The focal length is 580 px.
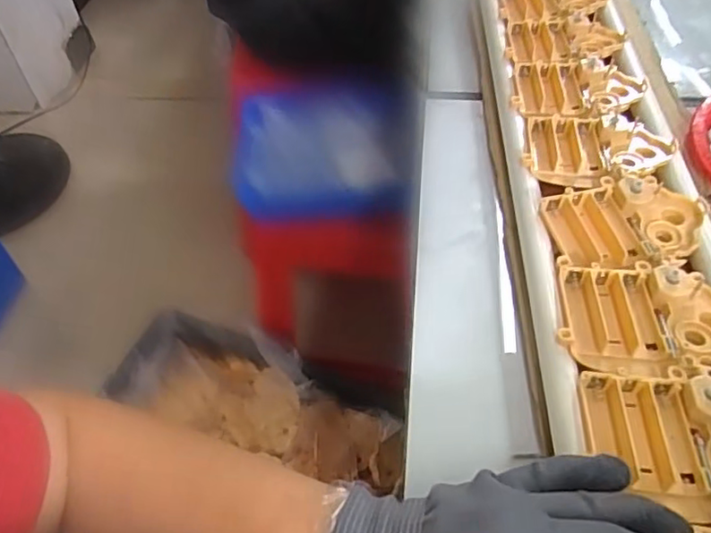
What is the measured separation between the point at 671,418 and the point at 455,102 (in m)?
0.317

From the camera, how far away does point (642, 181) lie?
404 mm

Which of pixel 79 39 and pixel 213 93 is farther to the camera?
pixel 79 39

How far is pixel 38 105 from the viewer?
1803 mm

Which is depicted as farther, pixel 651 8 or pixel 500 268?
pixel 651 8

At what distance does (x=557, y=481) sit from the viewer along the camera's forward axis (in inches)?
11.36

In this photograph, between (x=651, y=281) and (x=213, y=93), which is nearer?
(x=651, y=281)

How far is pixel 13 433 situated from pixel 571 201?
365mm

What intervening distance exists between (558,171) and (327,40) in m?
0.745

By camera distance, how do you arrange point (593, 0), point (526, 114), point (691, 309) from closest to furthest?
point (691, 309) → point (526, 114) → point (593, 0)

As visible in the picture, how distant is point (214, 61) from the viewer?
164.7 centimetres

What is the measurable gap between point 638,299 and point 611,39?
281mm

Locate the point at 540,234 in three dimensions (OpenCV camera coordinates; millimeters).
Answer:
(126, -23, 413)

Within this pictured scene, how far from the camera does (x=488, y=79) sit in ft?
1.789

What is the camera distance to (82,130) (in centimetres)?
184.7

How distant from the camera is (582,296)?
38.0 centimetres

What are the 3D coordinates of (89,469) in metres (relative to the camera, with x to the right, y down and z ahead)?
(-0.148, 0.112, 0.321)

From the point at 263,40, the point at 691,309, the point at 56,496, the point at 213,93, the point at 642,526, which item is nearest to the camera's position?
the point at 642,526

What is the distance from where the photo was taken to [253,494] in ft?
1.004

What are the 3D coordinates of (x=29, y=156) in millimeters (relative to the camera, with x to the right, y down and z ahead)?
(-946, -318, 1593)

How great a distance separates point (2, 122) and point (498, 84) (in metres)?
1.814

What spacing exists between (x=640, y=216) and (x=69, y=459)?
385mm

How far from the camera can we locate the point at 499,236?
0.438 metres
